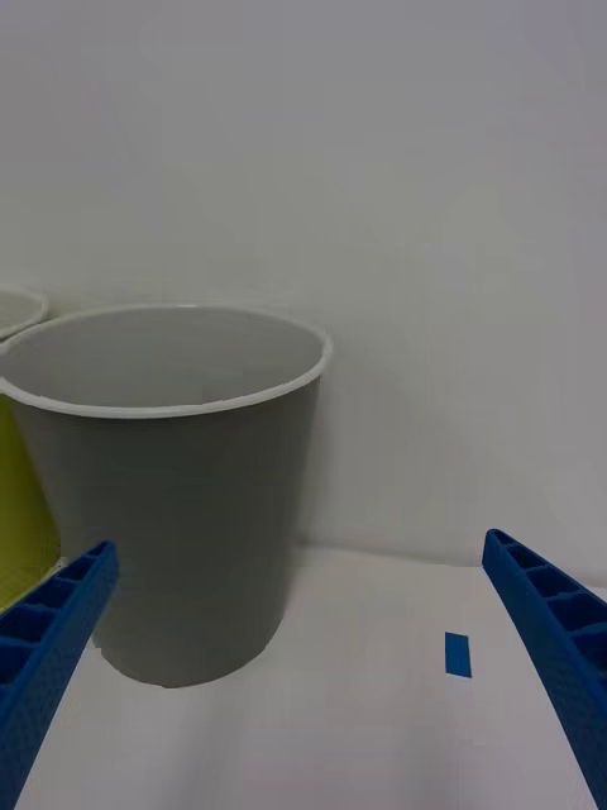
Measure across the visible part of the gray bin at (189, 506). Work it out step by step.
Physical size ≈ 28.6 cm
Edges: (166, 306), (166, 686)
Size in the image = 686 - 306 = 380 px
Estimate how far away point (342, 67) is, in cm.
33.3
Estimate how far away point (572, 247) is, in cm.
34.5
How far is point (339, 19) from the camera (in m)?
0.32
